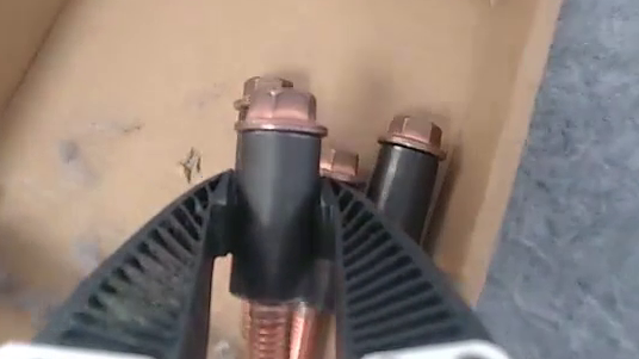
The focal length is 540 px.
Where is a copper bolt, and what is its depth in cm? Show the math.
Position in the image: (413, 131)
Opposite edges: (388, 125), (441, 141)
Size in the image = √((441 - 388)² + (141 - 125)²) = 55 px
Actual size ≈ 1.7 cm
Depth = focal length × actual size / size in the image = 540 × 1.7 / 55 = 16.7 cm
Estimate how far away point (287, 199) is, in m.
0.118
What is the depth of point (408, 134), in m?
0.163
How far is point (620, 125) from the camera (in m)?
0.179
